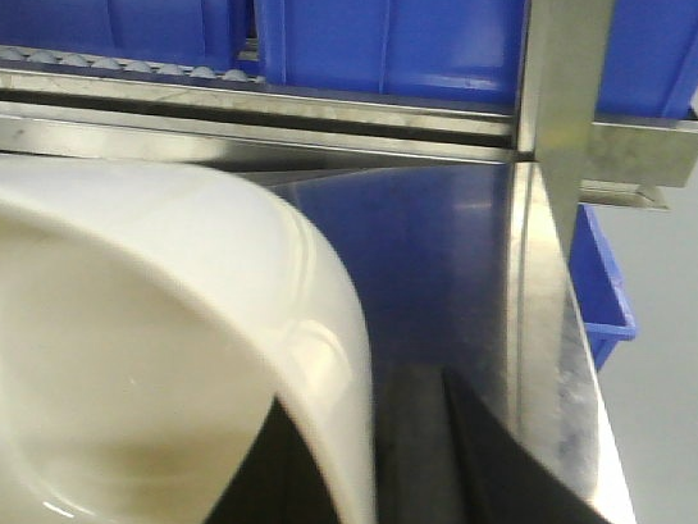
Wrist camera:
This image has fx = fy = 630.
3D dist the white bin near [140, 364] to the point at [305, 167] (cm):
46.7
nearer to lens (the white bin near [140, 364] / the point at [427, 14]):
white bin near [140, 364]
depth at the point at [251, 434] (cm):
16.2
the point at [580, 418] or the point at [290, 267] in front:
point at [290, 267]
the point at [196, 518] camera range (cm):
16.7
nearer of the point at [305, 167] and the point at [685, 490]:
point at [305, 167]
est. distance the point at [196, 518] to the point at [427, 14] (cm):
51.6
